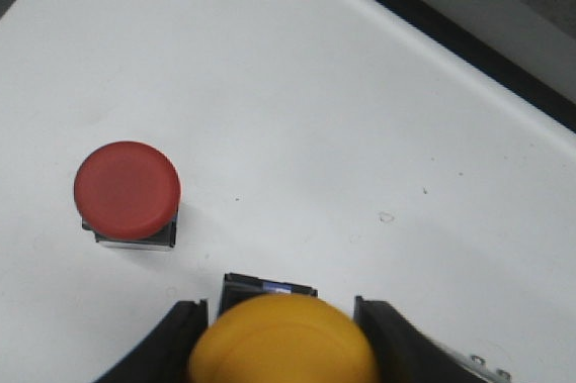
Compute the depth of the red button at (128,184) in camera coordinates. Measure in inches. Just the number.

7.3

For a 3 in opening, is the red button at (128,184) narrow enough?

Yes.

